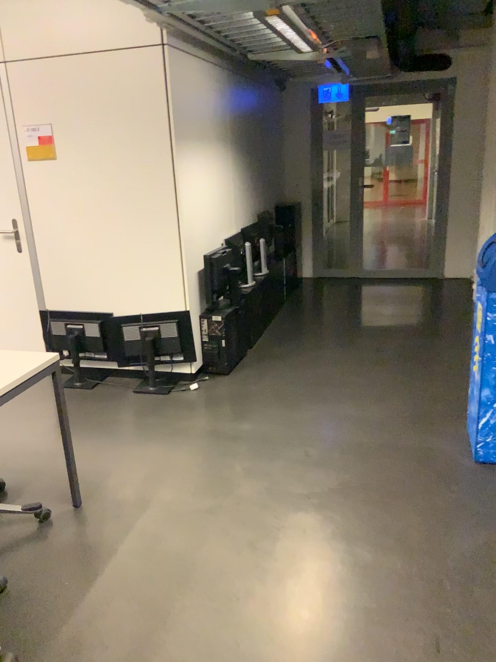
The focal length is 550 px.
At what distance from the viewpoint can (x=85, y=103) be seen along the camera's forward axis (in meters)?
3.37

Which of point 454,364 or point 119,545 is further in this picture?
point 454,364

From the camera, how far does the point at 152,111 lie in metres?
3.27

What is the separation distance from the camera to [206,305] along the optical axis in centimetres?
381

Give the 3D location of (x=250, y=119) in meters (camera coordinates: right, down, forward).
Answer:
(0.03, -1.78, 4.79)

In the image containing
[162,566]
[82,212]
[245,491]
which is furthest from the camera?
[82,212]

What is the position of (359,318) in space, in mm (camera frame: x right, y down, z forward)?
(997, -50, 4883)

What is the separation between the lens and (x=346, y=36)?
11.3 feet

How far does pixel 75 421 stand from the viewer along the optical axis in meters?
3.26

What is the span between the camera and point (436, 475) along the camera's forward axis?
101 inches

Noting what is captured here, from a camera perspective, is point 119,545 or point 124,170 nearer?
point 119,545

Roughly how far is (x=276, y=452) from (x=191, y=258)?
1.43 m

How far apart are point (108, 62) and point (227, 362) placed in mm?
2027

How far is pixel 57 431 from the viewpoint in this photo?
314cm

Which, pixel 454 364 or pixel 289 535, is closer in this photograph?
pixel 289 535

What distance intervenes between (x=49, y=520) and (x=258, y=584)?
995 mm

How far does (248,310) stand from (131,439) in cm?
178

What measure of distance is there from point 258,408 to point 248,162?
240cm

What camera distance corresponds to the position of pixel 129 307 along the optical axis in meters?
3.73

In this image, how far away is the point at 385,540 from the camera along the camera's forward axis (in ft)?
7.07

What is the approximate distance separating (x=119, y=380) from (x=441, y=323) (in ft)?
8.82

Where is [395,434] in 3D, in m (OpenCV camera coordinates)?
(0.79, 0.59, 2.94)

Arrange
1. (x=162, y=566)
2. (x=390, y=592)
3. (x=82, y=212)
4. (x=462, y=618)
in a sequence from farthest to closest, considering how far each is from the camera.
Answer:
1. (x=82, y=212)
2. (x=162, y=566)
3. (x=390, y=592)
4. (x=462, y=618)
